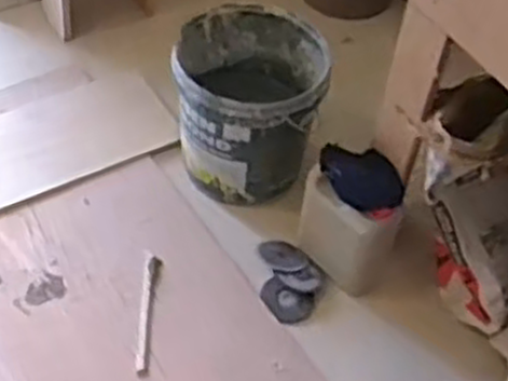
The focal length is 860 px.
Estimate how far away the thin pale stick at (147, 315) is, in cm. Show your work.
Edge pixels: (154, 254), (138, 377)
Actual size ≈ 23.2 cm
Size in the image = √((154 − 138)² + (377 − 254)²) = 124 px
Distance = focal length × actual size ÷ size in the image = 860 × 23.2 ÷ 124 = 160.9 cm
